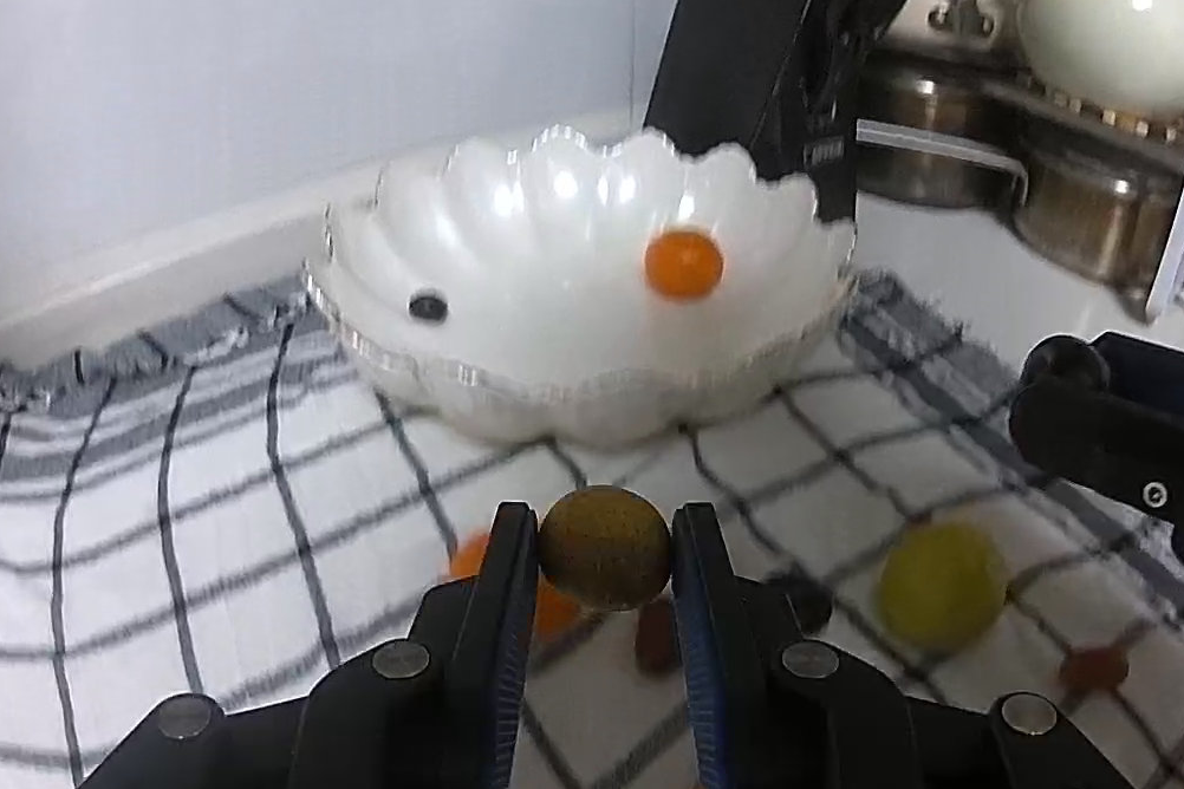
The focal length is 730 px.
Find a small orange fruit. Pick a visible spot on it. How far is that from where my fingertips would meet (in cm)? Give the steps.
Where the fingertips would meet: at (602, 527), depth ~ 13.1 cm
Small orange fruit: at (684, 263), depth ~ 41.1 cm
Forward = object depth - fingertip depth = 41.1 - 13.1 = 28.0 cm
Right of the fingertips ~ 4.6 cm
Down from the fingertips ~ -7.7 cm
Distance = sqrt(forward**2 + right**2 + down**2) = sqrt(28.0**2 + 4.6**2 + (-7.7)**2) = 29.4 cm
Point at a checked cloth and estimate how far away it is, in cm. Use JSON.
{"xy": [141, 541], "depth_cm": 27.5}
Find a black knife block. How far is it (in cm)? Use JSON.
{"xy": [767, 57], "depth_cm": 42.2}
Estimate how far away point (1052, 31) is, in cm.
39.2
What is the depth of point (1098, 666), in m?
0.20
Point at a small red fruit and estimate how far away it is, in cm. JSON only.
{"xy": [1092, 667], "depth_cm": 20.6}
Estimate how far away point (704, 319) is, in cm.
40.6
